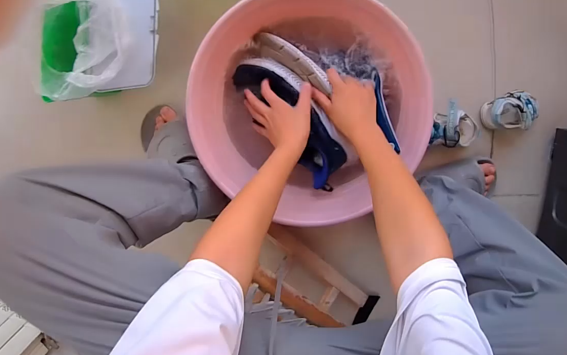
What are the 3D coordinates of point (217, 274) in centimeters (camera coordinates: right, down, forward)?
(-6.1, 8.8, 27.4)

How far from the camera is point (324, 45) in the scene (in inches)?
20.31

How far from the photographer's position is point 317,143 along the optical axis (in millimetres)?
510

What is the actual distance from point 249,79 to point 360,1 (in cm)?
22.7

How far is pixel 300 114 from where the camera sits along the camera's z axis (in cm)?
46.8

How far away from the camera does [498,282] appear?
293mm

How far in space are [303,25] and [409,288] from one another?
42.8cm

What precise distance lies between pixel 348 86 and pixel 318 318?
366 mm

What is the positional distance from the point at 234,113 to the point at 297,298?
1.094ft

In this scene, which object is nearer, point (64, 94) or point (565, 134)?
point (64, 94)

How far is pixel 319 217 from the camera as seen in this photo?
503mm

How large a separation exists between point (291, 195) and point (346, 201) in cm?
9.5

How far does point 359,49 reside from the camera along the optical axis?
0.49 metres

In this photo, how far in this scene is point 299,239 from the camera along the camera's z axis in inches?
24.09

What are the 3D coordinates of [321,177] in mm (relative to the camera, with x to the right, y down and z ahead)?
(62, 0, 524)

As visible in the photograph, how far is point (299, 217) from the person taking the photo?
508mm

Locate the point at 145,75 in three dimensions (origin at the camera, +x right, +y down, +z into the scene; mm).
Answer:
(-234, -170, 476)

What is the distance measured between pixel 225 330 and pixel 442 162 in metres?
0.50

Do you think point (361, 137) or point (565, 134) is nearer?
point (361, 137)

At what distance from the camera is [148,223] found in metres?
0.39
